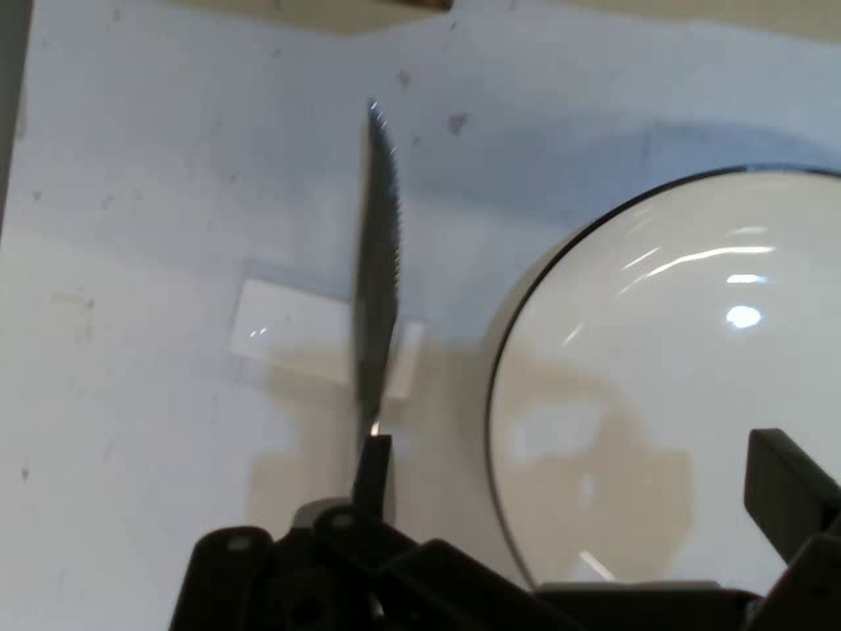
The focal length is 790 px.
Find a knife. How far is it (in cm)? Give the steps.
Location: (377, 263)
Endpoints: (356, 276), (396, 277)
Span in pixels = √((396 - 356)² + (277 - 276)²) = 40 px
Physical span ≈ 1.6 cm
Depth = focal length × physical span / span in pixels = 790 × 1.6 / 40 = 31.6 cm
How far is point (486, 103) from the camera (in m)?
0.31
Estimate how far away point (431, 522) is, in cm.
31.1
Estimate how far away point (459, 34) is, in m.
0.31
